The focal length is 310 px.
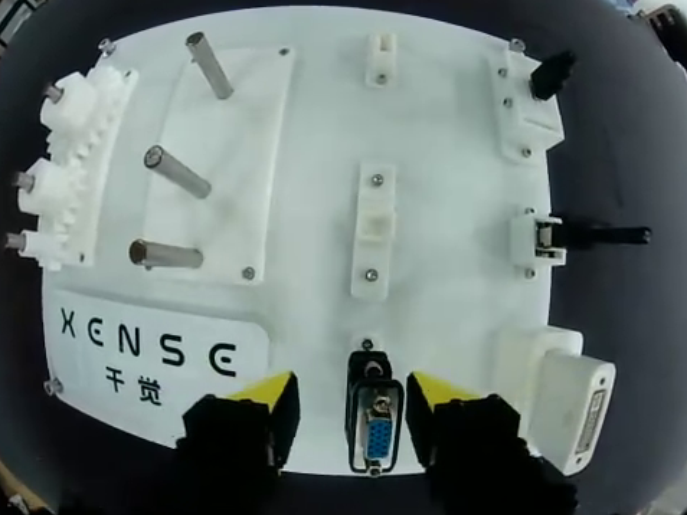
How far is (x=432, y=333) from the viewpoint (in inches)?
5.04

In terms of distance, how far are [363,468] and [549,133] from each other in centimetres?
16.4

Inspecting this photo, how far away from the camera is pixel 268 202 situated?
0.411 ft

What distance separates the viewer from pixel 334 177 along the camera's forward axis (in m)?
0.130

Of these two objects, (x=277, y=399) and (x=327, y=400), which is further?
(x=327, y=400)

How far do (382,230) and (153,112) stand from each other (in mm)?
139

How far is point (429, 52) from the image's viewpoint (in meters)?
0.136

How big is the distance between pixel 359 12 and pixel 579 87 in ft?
0.553

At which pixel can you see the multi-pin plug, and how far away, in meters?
[376, 426], 0.079 meters

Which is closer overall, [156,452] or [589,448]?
[589,448]

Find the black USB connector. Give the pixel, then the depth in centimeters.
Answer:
(552, 72), 9.4 centimeters

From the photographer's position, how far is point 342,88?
133 mm

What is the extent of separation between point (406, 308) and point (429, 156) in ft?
0.232

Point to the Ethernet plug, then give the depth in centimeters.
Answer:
(555, 236), 10.0 centimeters

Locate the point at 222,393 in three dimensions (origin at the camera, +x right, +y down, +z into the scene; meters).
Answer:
(-0.056, 0.061, 0.121)

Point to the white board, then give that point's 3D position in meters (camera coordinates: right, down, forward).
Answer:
(295,120), at (-0.023, -0.064, 0.131)

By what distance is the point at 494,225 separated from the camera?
13.1cm

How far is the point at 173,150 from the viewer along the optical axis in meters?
0.123

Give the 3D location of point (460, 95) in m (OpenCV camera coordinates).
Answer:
(0.059, -0.086, 0.135)

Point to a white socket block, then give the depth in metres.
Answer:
(560, 390), 0.083 metres

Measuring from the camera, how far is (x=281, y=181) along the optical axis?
12.9cm

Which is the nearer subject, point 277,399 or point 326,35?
point 277,399
